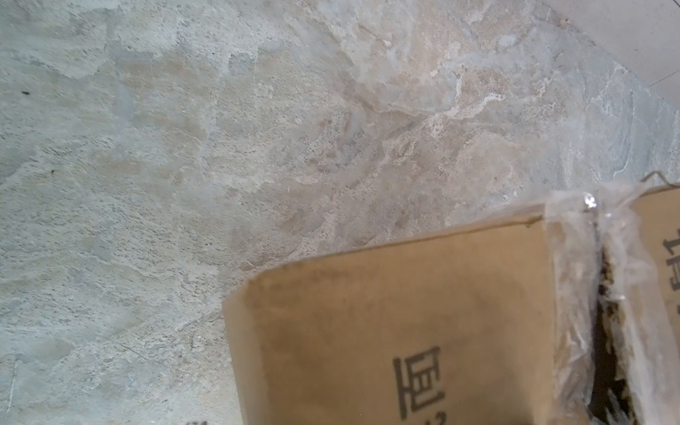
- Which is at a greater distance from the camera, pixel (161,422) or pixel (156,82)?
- Pixel (156,82)
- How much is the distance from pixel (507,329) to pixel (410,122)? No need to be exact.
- ~26 centimeters
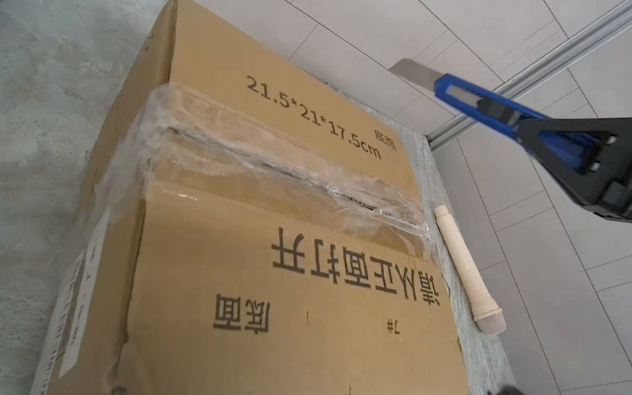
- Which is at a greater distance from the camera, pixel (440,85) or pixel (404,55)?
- Pixel (404,55)
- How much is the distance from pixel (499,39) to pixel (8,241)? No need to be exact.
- ~80 centimeters
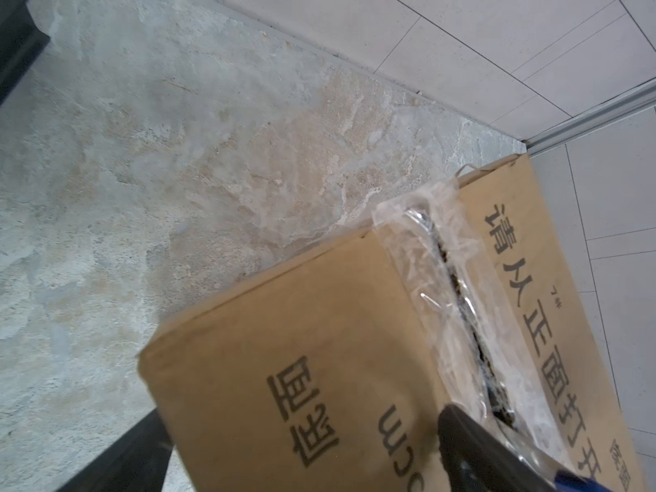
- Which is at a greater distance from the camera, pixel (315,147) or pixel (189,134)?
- Pixel (315,147)
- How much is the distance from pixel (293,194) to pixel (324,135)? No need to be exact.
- ~9 centimeters
